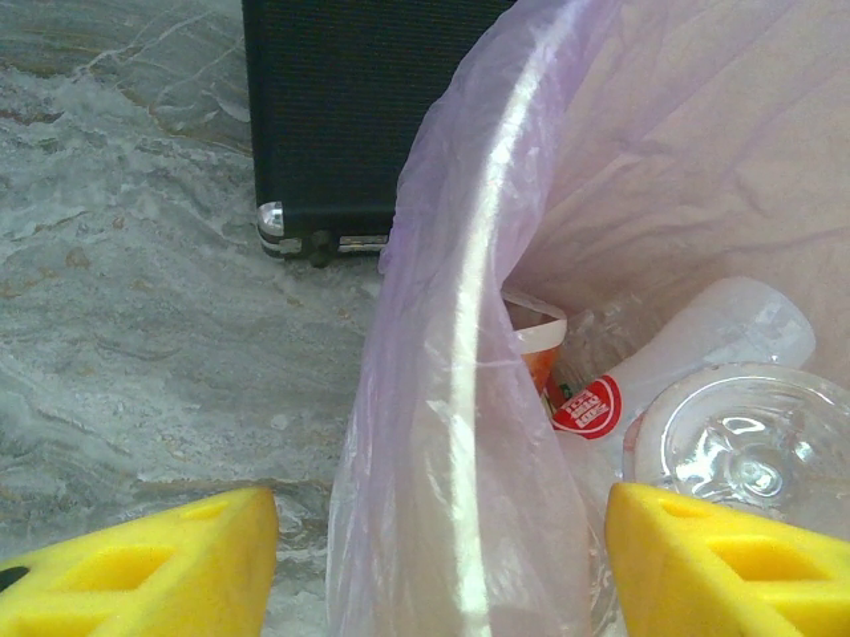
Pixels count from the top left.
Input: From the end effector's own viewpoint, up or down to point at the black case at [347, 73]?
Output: up
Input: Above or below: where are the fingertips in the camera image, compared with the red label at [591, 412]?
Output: below
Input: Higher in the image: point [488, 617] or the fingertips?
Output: the fingertips
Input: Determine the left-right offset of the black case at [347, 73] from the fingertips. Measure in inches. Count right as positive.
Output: -2.4
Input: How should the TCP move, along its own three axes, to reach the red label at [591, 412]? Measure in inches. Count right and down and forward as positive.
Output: 2.6, 2.4, 4.7
